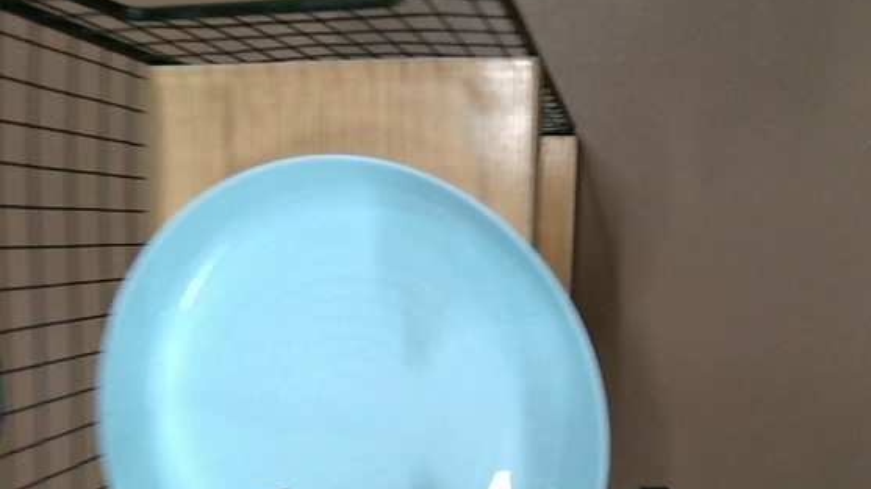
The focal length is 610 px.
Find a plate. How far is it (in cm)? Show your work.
Pixel: (343, 405)
Edge pixels: (97, 403), (605, 403)
Apparent span = 605 − 97 = 508 px
Real span ≈ 15.8 cm
Distance from the camera = focal length × real span ÷ apparent span = 610 × 15.8 ÷ 508 = 19.0 cm
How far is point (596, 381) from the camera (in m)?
0.170
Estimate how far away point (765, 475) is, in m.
0.346
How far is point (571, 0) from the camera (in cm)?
35.0
